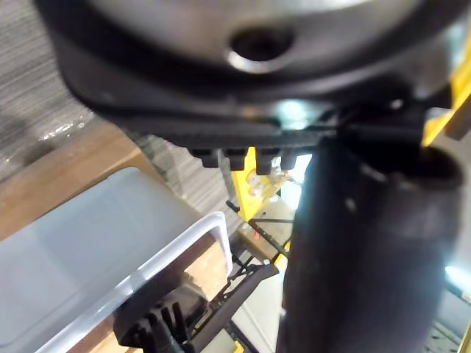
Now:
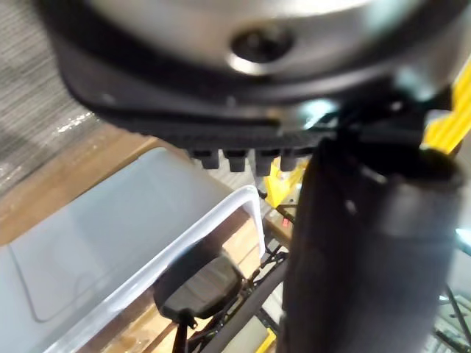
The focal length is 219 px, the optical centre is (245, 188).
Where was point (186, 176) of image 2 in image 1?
[156, 200]
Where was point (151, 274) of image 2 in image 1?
[116, 299]
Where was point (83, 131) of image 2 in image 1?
[51, 146]
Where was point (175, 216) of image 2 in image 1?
[143, 240]
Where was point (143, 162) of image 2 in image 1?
[113, 183]
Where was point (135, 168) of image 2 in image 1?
[105, 189]
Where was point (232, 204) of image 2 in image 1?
[199, 230]
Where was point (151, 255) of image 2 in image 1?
[117, 280]
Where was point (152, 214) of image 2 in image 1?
[120, 237]
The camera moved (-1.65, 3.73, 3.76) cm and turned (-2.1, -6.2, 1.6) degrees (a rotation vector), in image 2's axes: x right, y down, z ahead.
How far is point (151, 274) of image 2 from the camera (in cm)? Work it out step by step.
In image 1: (116, 299)
Lens distortion: small
Without the rotation = (116, 299) rotated by (2.1, 6.2, -1.6) degrees = (151, 286)
Parallax in y = 286 - 274 = 12 px
Pixels from centre = 286 - 188 = 98 px
Depth = (focal length × move down - pixels from centre × move ahead) / parallax = (219 × 3.73 - 98 × 3.76) / 12 = (816.87 - 368.48) / 12 = 448.39 / 12 = 37.4 cm
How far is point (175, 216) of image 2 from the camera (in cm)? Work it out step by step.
In image 1: (143, 240)
Lens distortion: small
Without the rotation = (143, 240) rotated by (2.1, 6.2, -1.6) degrees = (173, 232)
Parallax in y = 232 - 216 = 16 px
Pixels from centre = 232 - 188 = 44 px
Depth = (focal length × move down - pixels from centre × move ahead) / parallax = (219 × 3.73 - 44 × 3.76) / 16 = (816.87 - 165.44) / 16 = 651.43 / 16 = 40.7 cm
